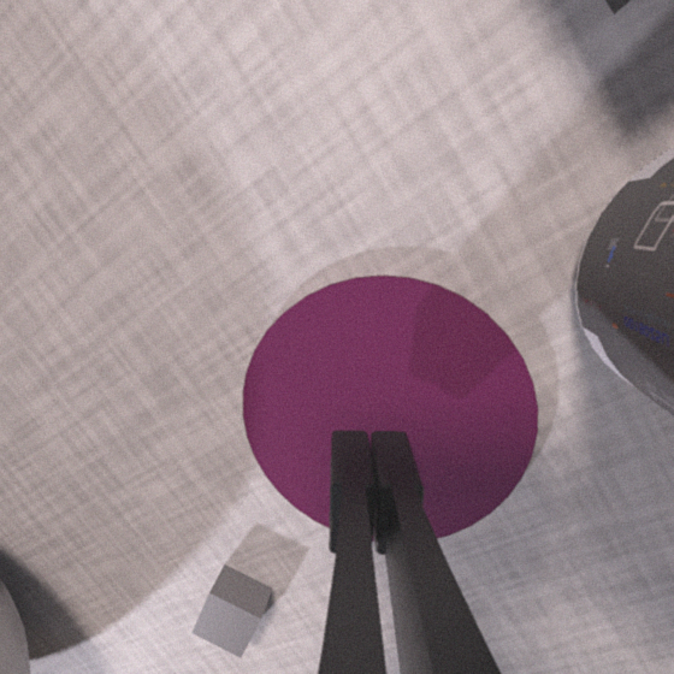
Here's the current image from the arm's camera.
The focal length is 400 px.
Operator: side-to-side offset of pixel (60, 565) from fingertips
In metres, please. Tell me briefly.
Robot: Roughly 0.128 meters to the left.
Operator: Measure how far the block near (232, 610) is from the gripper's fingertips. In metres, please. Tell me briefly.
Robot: Approximately 0.086 meters.
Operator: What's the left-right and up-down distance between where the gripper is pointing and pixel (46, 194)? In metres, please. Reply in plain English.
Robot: 0.099 meters to the left and 0.071 meters up in the tool frame.
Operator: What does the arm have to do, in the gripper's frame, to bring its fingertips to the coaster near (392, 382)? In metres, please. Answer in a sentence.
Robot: The coaster near (392, 382) is 0.008 meters to the right, 0.018 meters up and 0.013 meters forward.
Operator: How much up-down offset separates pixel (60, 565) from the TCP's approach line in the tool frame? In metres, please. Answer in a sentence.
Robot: Go 0.079 meters down.
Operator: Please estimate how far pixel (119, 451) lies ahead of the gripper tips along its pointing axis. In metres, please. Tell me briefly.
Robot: 0.033 meters more.
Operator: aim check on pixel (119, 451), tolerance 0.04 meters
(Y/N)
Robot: N.
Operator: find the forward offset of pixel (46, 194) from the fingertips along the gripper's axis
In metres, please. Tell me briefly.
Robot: Around 0.037 meters forward.
